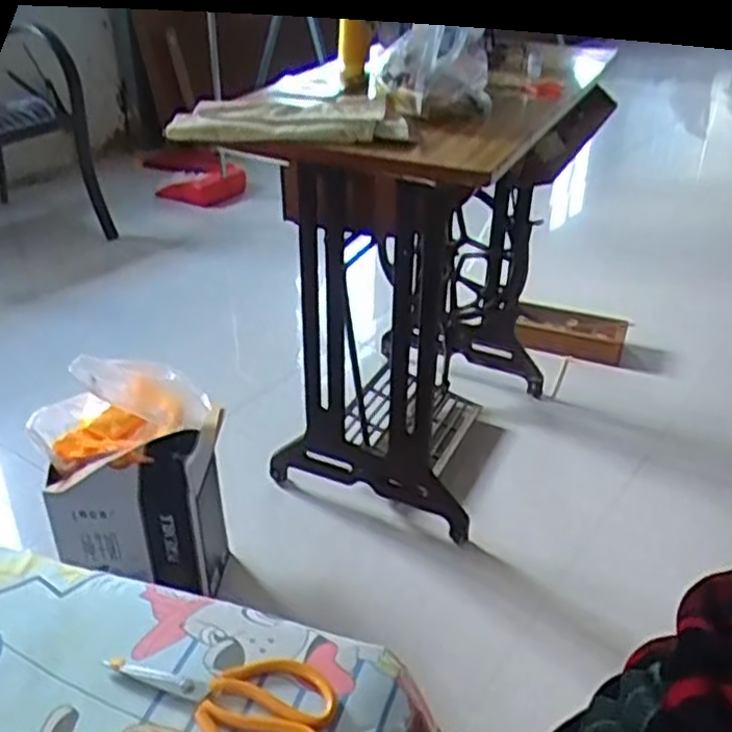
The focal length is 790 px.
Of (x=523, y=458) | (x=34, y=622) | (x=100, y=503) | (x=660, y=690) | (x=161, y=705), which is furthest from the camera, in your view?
(x=523, y=458)

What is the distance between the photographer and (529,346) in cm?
191.5

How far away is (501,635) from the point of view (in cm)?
123.5

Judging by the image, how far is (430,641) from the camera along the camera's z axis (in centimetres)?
123.4

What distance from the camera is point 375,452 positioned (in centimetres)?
139.8

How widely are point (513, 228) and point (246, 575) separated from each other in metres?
0.857

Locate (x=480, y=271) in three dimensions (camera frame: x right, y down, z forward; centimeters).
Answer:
(23.7, -19.6, 162.7)

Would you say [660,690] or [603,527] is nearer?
[660,690]

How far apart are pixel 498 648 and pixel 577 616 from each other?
0.138 m

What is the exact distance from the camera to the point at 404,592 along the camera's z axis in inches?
51.12

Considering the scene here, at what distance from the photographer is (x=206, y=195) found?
111.98 inches

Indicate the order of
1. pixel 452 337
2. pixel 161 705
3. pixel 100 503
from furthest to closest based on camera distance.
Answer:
pixel 452 337
pixel 100 503
pixel 161 705

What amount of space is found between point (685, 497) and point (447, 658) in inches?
24.51

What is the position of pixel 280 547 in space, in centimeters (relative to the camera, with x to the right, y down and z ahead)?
(-15.1, 32.0, 139.0)

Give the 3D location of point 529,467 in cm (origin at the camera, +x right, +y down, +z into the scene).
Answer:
(32.5, 20.1, 156.3)

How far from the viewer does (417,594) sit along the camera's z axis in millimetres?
1294

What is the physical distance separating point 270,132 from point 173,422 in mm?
473

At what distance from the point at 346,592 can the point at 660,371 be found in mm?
1035

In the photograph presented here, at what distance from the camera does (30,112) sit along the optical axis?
2392mm

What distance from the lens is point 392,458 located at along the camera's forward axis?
1391mm

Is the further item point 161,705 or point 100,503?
point 100,503

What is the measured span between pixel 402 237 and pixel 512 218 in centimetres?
42.5

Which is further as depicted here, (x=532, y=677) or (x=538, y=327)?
(x=538, y=327)
